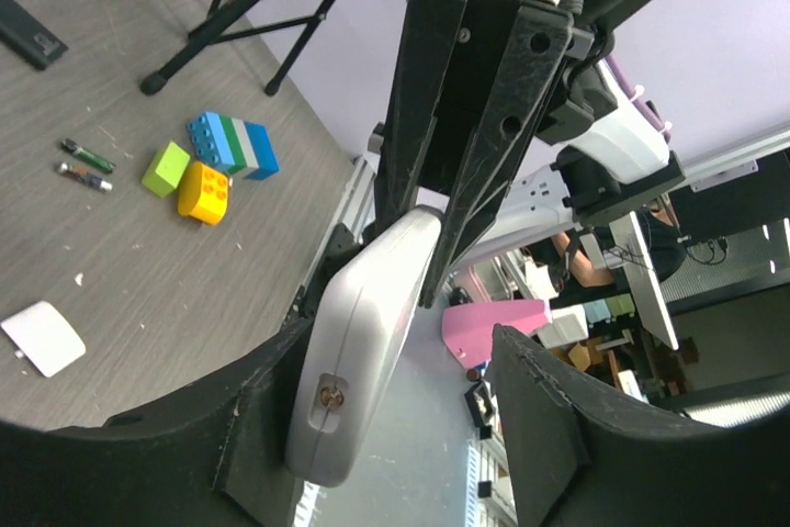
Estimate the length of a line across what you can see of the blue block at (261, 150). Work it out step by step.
Physical size ≈ 7.1 cm
Opposite edges: (261, 125), (262, 179)
Apparent size = √((262 − 261)² + (179 − 125)²) = 54 px
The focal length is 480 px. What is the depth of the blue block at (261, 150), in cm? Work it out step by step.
Depth = focal length × physical size ÷ apparent size = 480 × 7.1 ÷ 54 = 63.1 cm
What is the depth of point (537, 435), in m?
0.09
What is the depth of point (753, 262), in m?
4.66
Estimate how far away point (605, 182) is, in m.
0.53
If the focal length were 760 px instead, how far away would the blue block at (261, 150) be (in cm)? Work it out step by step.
Depth = focal length × physical size ÷ apparent size = 760 × 7.1 ÷ 54 = 99.9 cm
